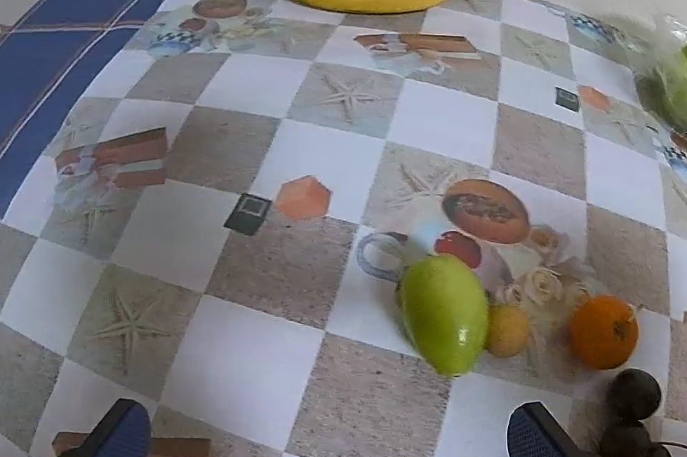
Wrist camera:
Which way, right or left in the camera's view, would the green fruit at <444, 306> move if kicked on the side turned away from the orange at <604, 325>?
right
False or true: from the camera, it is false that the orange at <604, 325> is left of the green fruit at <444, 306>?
true
